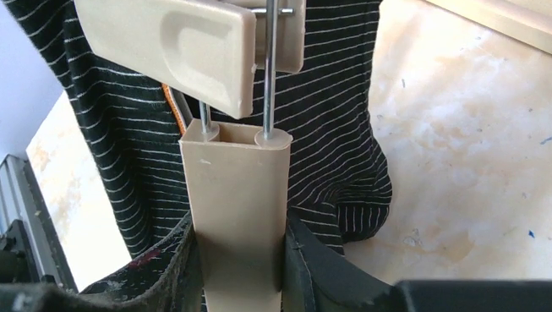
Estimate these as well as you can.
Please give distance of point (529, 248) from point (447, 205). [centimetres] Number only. 4.7
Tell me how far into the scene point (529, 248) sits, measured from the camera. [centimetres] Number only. 20.1
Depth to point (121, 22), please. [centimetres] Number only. 9.4
